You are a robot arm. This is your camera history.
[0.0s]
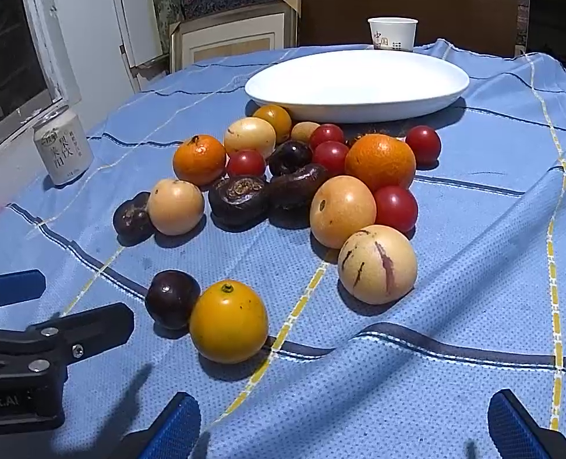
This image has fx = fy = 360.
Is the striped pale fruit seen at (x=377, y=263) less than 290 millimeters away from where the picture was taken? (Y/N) Y
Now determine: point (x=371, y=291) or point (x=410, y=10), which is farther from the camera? point (x=410, y=10)
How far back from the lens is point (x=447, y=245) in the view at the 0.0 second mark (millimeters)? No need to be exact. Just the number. 197
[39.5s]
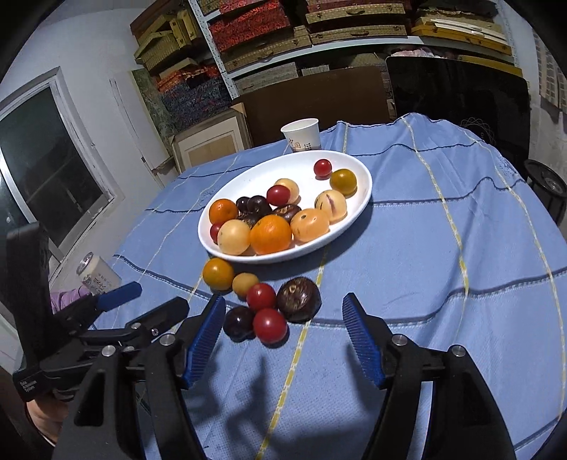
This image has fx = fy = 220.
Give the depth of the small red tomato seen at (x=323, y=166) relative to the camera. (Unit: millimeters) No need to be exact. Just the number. 326
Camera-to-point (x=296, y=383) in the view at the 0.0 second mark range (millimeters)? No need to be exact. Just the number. 130
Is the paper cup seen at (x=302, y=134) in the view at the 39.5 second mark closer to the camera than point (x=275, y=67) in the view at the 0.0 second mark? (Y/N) Y
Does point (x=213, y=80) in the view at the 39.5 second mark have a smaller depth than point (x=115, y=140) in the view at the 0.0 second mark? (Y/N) N
